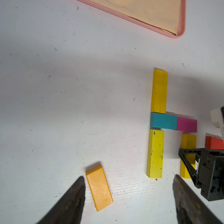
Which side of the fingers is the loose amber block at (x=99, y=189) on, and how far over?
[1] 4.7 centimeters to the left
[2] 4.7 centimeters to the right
[1] 4.7 centimeters to the left
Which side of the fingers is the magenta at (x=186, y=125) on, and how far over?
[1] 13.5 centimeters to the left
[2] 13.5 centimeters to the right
[2] 13.5 centimeters to the right
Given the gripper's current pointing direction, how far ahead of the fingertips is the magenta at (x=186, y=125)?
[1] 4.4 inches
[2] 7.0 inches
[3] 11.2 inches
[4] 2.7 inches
[2] 7.0 inches
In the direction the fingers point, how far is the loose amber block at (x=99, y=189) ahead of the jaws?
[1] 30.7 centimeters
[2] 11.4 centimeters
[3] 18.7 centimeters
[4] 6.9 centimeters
[4] 6.9 centimeters
